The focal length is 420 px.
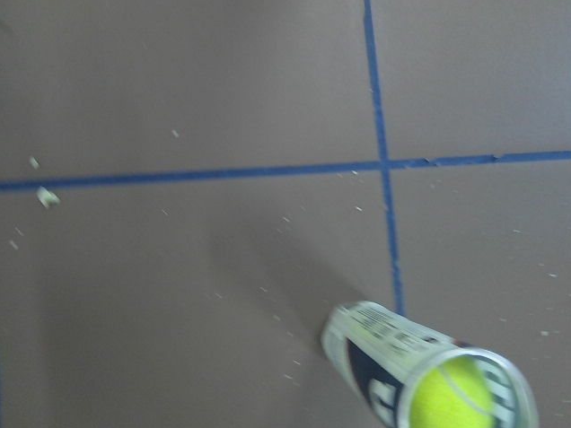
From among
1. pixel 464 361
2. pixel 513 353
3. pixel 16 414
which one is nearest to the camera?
pixel 464 361

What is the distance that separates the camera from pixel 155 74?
0.421 meters

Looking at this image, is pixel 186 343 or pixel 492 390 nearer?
pixel 492 390

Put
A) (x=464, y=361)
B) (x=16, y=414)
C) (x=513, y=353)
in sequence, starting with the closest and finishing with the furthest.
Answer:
(x=464, y=361), (x=16, y=414), (x=513, y=353)

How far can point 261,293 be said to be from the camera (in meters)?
0.422

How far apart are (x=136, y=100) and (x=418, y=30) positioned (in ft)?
1.017

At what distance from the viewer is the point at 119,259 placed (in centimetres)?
40.8

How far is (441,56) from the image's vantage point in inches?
18.08

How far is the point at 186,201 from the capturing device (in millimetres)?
418

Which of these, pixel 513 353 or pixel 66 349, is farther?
pixel 513 353

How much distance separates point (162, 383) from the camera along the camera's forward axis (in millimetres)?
406

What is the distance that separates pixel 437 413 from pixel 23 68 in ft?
1.518

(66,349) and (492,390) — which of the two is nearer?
(492,390)

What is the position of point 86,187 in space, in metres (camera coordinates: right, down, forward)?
(-0.195, -0.025, 0.408)

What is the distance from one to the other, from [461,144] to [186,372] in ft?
1.234

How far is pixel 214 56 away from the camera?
42.9cm

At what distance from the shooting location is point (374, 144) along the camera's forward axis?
1.460ft

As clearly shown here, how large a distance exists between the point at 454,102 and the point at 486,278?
0.641 feet

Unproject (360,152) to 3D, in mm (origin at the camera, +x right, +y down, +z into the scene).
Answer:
(80, -65, 443)

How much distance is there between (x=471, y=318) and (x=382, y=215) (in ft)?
0.486

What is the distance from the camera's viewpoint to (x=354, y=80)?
17.55 inches

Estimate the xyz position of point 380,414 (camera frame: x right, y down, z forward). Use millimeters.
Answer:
(59, 126, 260)

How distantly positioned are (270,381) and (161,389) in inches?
4.23
